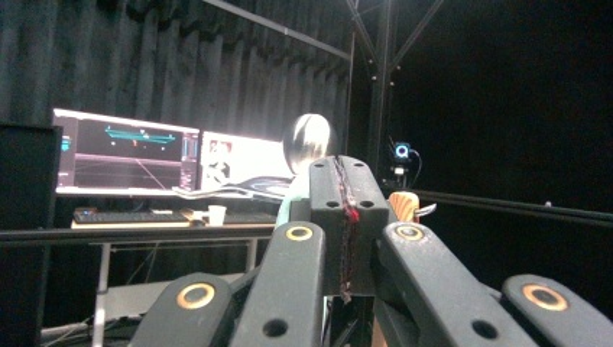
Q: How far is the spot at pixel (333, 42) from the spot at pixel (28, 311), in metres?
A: Approximately 2.483 metres.
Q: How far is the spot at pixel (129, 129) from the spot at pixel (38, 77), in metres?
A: Approximately 0.622 metres.
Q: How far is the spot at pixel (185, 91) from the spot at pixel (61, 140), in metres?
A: Approximately 0.807 metres.
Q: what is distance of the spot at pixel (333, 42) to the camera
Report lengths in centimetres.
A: Approximately 256.3 centimetres.
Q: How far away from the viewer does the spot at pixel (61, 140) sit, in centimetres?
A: Approximately 126.3 centimetres.
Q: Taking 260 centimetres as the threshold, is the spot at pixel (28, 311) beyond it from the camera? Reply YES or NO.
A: NO.
